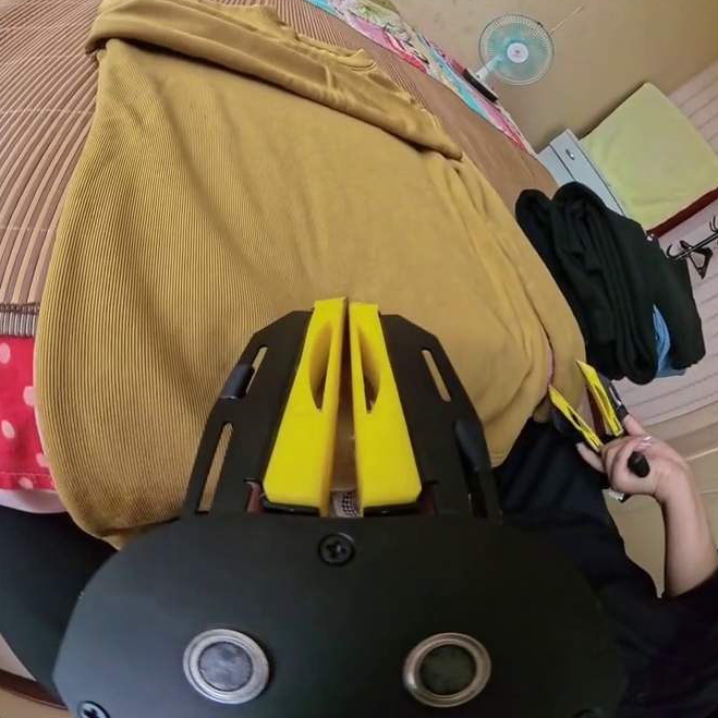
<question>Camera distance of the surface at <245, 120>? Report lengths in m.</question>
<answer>0.184</answer>
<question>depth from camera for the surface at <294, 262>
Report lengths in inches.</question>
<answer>6.9</answer>
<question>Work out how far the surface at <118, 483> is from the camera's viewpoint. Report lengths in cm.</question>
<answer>9.7</answer>
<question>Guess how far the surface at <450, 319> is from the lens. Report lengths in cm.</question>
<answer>25.3</answer>
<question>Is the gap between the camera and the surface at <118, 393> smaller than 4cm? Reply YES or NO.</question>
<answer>NO</answer>
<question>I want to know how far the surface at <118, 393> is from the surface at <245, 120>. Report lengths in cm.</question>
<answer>21.9</answer>
